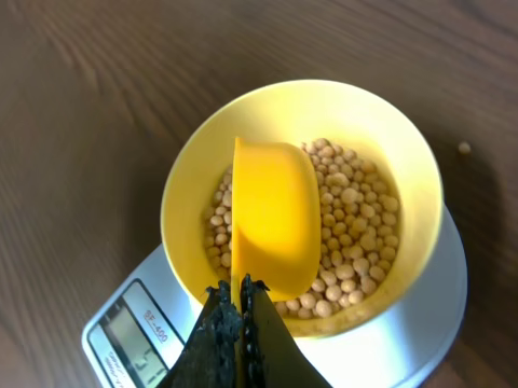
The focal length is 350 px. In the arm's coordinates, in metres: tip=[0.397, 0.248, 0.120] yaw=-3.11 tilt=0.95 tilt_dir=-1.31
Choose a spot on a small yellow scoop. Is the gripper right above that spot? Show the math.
Small yellow scoop: at (275, 216)
Where the gripper would land: (295, 350)
Gap right in the picture ≈ 0.014 m (measured parallel to the ground, though from here the point appears left of the landing spot)
Gap up in the picture ≈ 0.033 m
Picture right, in the arm's axes = (cos(yaw), sin(yaw)) = (cos(-3.11), sin(-3.11)) = (-1.000, -0.032)
Picture up, in the arm's axes = (-sin(yaw), cos(yaw)) = (0.032, -1.000)
Move = gap right × picture right + gap up × picture up = 0.014 × (-1.000, -0.032) + 0.033 × (0.032, -1.000) = (-0.013, -0.033) m
Target = tip + move = (0.397, 0.248) + (-0.013, -0.033) = (0.384, 0.215) m
Length of the move = √((-0.013)² + (-0.033)²) = 0.035 m
Lined up (within 0.02 m)? 0.035 ≥ 0.02, so no
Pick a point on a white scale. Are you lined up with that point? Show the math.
White scale: at (425, 322)
Where the gripper would land: (295, 350)
Gap right in the picture ≈ 0.064 m
Gap up in the picture ≈ 0.008 m
Picture right, in the arm's axes = (cos(yaw), sin(yaw)) = (cos(-3.11), sin(-3.11)) = (-1.000, -0.032)
Picture up, in the arm's axes = (-sin(yaw), cos(yaw)) = (0.032, -1.000)
Move = gap right × picture right + gap up × picture up = 0.064 × (-1.000, -0.032) + 0.008 × (0.032, -1.000) = (-0.064, -0.010) m
Target = tip + move = (0.397, 0.248) + (-0.064, -0.010) = (0.333, 0.238) m
Length of the move = √((-0.064)² + (-0.010)²) = 0.065 m
Lined up (within 0.02 m)? 0.065 ≥ 0.02, so no
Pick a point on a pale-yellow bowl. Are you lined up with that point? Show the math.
Pale-yellow bowl: at (404, 162)
Where the gripper would land: (295, 350)
Gap right in the picture ≈ 0.063 m
Gap up in the picture ≈ 0.068 m
Picture right, in the arm's axes = (cos(yaw), sin(yaw)) = (cos(-3.11), sin(-3.11)) = (-1.000, -0.032)
Picture up, in the arm's axes = (-sin(yaw), cos(yaw)) = (0.032, -1.000)
Move = gap right × picture right + gap up × picture up = 0.063 × (-1.000, -0.032) + 0.068 × (0.032, -1.000) = (-0.061, -0.070) m
Target = tip + move = (0.397, 0.248) + (-0.061, -0.070) = (0.336, 0.178) m
Length of the move = √((-0.061)² + (-0.070)²) = 0.093 m
Lined up (within 0.02 m)? 0.093 ≥ 0.02, so no
